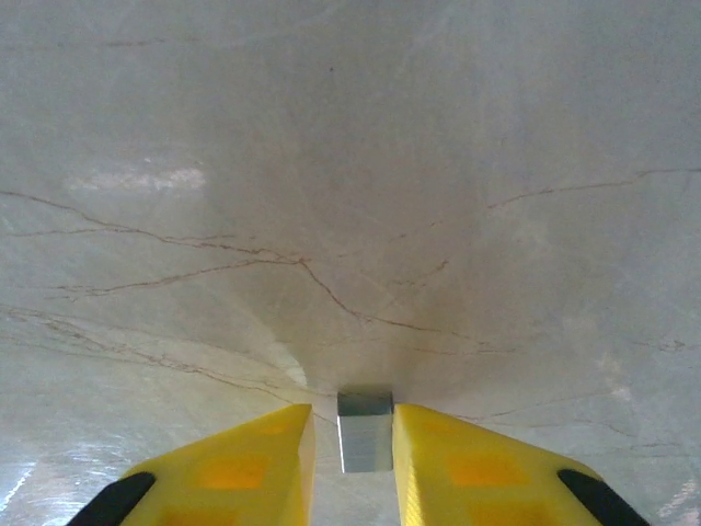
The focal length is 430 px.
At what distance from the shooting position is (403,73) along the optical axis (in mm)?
53

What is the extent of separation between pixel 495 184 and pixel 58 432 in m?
0.11

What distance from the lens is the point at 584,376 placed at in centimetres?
9.3

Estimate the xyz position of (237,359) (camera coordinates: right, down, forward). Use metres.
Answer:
(-0.022, 0.019, 0.087)

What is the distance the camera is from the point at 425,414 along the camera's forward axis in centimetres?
8.2

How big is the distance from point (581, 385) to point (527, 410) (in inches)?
0.53

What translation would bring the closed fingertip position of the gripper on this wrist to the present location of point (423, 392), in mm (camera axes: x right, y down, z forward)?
(16, -6, 3)

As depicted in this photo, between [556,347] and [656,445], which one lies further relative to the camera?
[656,445]

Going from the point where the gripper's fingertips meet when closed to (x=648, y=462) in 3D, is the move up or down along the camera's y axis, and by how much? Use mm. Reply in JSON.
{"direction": "down", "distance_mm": 20}

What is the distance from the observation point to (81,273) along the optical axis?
0.07 metres

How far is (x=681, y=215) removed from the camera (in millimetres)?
67

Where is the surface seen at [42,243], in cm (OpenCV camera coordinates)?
(-4.9, -0.3, 6.8)

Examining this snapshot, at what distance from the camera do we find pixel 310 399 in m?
0.10

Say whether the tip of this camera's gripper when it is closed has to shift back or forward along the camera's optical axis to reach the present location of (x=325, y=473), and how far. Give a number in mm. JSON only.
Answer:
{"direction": "forward", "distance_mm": 27}

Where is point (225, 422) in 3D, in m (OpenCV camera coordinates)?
(-0.029, 0.038, 0.102)

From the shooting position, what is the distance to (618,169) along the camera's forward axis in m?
0.06

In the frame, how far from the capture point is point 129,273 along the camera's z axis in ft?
0.24

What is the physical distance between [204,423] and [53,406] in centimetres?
3.4

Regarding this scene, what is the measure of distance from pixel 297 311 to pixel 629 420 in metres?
0.09

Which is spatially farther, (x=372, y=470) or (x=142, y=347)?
(x=372, y=470)

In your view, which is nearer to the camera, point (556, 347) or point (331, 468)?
point (556, 347)

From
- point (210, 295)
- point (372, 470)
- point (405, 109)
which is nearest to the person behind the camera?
point (405, 109)

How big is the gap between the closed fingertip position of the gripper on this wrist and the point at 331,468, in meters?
0.03

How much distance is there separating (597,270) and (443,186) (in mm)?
34

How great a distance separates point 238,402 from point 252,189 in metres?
0.06

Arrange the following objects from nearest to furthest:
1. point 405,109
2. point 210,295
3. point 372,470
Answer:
point 405,109, point 210,295, point 372,470

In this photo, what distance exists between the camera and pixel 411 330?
8.3 centimetres
